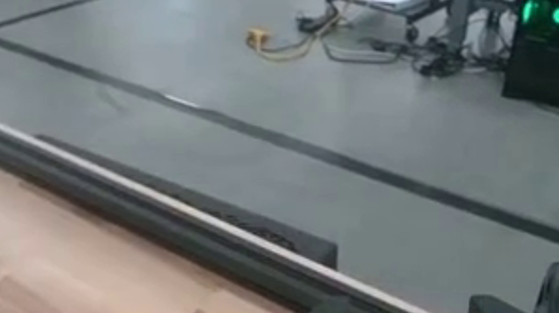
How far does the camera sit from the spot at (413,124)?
Approximately 2.36 meters.
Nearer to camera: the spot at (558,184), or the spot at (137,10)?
The spot at (558,184) is in front.
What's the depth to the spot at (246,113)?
Around 2.44 meters.
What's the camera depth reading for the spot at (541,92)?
Depth: 2.47 meters.
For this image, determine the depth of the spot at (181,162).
It's roughly 2.14 meters from the lens.
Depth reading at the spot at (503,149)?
That's 2.19 meters.
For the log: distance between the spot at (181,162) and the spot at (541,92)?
My estimate is 1.49 meters.
